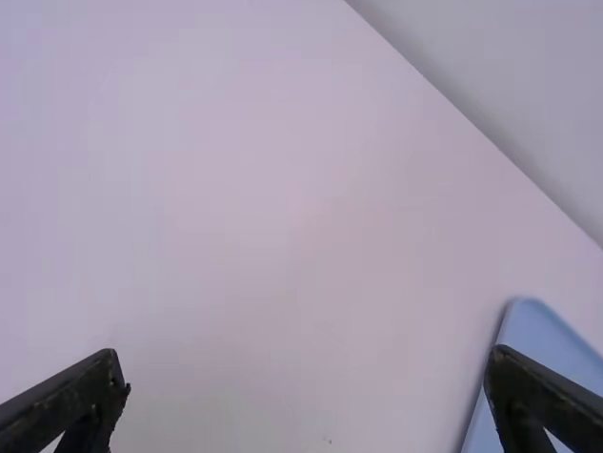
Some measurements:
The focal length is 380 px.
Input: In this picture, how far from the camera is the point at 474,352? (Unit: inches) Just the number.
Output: 12.2
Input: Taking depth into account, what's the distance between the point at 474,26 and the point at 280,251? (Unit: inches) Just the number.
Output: 11.7
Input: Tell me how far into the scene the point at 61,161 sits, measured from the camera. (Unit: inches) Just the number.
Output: 9.0
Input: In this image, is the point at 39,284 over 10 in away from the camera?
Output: no
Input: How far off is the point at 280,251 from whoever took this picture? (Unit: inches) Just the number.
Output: 10.6
